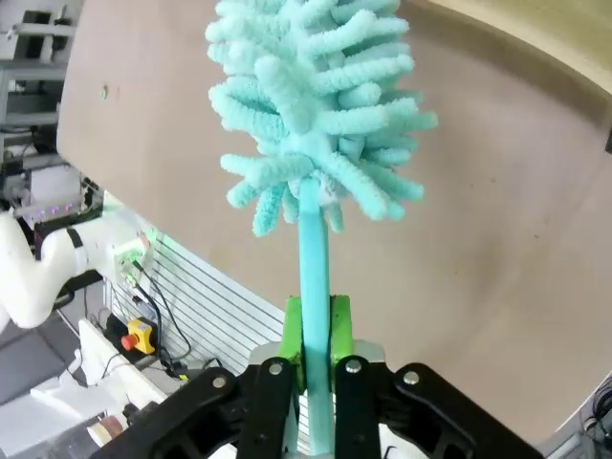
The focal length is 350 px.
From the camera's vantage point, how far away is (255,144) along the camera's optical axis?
0.457 meters

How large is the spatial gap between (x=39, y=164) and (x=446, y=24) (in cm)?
235.5

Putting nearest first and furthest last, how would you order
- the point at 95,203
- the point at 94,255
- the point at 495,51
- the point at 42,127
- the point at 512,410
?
the point at 495,51 < the point at 512,410 < the point at 94,255 < the point at 42,127 < the point at 95,203

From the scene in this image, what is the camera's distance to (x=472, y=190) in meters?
0.352

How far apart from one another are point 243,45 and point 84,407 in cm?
96.2

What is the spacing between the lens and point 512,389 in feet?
1.247

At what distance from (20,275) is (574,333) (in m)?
0.927

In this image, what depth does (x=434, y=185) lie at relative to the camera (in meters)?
0.370

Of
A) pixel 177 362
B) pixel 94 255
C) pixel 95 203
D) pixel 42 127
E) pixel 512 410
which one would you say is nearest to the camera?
pixel 512 410

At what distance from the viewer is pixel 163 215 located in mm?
569

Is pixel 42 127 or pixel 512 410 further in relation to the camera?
pixel 42 127

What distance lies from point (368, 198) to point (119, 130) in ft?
2.082

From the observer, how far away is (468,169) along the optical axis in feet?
1.145

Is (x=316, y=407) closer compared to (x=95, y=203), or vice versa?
(x=316, y=407)

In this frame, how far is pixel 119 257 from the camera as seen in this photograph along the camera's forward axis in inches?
29.80

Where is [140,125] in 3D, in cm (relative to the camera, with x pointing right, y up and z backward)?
(-29.6, 19.8, -54.7)

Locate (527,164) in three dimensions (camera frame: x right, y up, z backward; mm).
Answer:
(242, 78, -317)

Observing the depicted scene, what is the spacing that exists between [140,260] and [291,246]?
0.526 m

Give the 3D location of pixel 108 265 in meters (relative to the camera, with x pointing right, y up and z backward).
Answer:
(-0.483, -0.070, -0.749)

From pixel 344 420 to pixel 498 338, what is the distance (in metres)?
0.384

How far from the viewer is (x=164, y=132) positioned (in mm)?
523

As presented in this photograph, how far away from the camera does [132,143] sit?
1.853 feet

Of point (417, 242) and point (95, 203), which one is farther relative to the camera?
point (95, 203)
